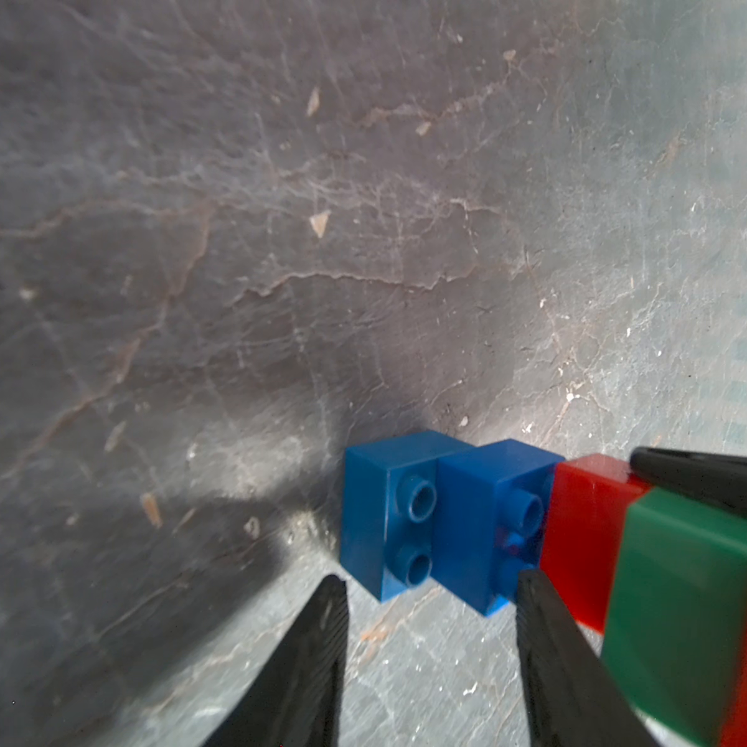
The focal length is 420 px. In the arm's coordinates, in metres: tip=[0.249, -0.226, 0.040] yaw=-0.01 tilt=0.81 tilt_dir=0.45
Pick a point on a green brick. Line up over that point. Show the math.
Green brick: at (678, 581)
Spot straight below the gripper: (397, 576)
Offset right in the image ≈ 0.021 m
Offset up in the image ≈ 0.015 m
Image right, in the arm's axes = (cos(yaw), sin(yaw)) = (cos(-0.01), sin(-0.01)) = (1.000, -0.010)
Image up, in the arm's axes = (-sin(yaw), cos(yaw)) = (0.010, 1.000)
Move = offset right * image right + offset up * image up = 0.021 * (1.000, -0.010) + 0.015 * (0.010, 1.000) = (0.021, 0.015) m
New position = tip + move = (0.249, -0.226) + (0.021, 0.015) = (0.270, -0.211) m
Length of the move = sqrt(0.021^2 + 0.015^2) = 0.026 m
Lined up before the move (within 0.02 m)? 0.026 >= 0.02, so no
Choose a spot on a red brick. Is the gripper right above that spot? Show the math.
Red brick: at (587, 536)
Spot straight below the gripper: (397, 576)
Offset right in the image ≈ 0.028 m
Offset up in the image ≈ 0.012 m
Image right, in the arm's axes = (cos(yaw), sin(yaw)) = (cos(-0.01), sin(-0.01)) = (1.000, -0.010)
Image up, in the arm's axes = (-sin(yaw), cos(yaw)) = (0.010, 1.000)
Move = offset right * image right + offset up * image up = 0.028 * (1.000, -0.010) + 0.012 * (0.010, 1.000) = (0.028, 0.012) m
New position = tip + move = (0.249, -0.226) + (0.028, 0.012) = (0.277, -0.214) m
Length of the move = sqrt(0.028^2 + 0.012^2) = 0.030 m
Lined up (within 0.02 m)? 0.030 >= 0.02, so no
